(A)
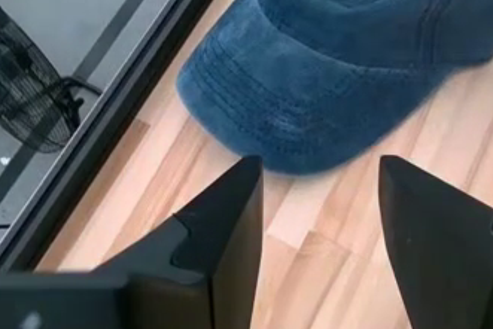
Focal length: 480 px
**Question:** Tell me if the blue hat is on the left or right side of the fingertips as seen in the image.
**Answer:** right

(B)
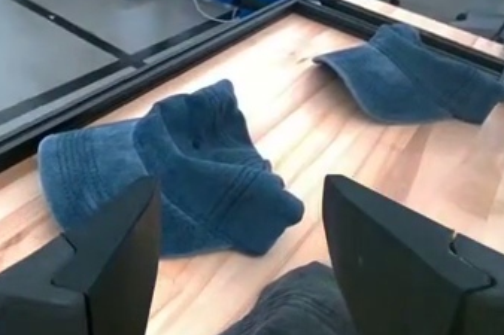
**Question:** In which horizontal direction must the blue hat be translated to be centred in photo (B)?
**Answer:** right

